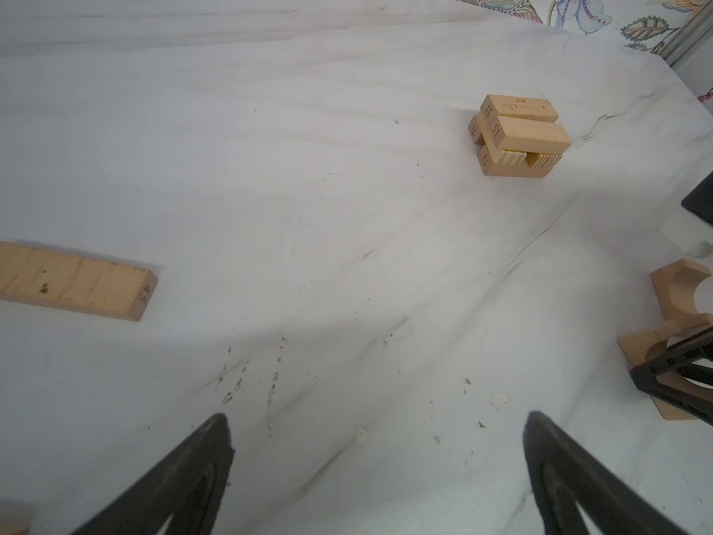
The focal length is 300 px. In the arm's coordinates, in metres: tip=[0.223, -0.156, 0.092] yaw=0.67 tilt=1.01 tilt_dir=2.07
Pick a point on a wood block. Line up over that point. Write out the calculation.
Wood block: pixel (24, 279)
Where the gripper would land: (336, 438)
Gap right in the image ≈ -0.161 m
Gap up in the image ≈ 0.065 m
Image right, in the arm's axes = (cos(yaw), sin(yaw)) = (cos(0.67), sin(0.67)) = (0.784, 0.621)
Image up, in the arm's axes = (-sin(yaw), cos(yaw)) = (-0.621, 0.784)
Move = gap right × image right + gap up × image up = -0.161 × (0.784, 0.621) + 0.065 × (-0.621, 0.784) = (-0.167, -0.049) m
Goal = tip + move = (0.223, -0.156) + (-0.167, -0.049) = (0.056, -0.205) m
Length of the move = √((-0.167)² + (-0.049)²) = 0.174 m
Already lined up (within 0.02 m)? 0.174 ≥ 0.02, so no
